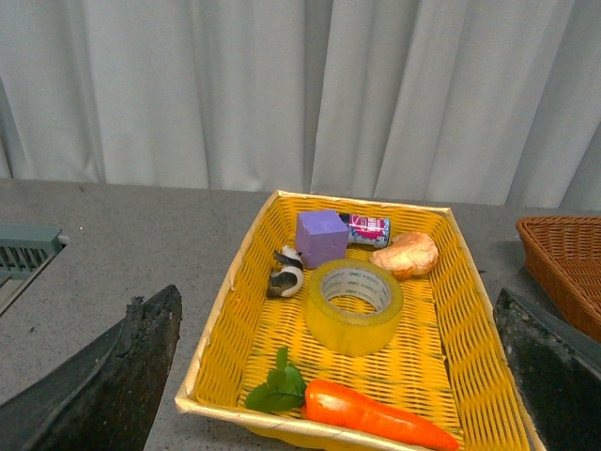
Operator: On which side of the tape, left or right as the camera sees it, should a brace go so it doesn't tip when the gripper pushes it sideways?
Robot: Right
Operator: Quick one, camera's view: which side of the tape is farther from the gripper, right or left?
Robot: Right
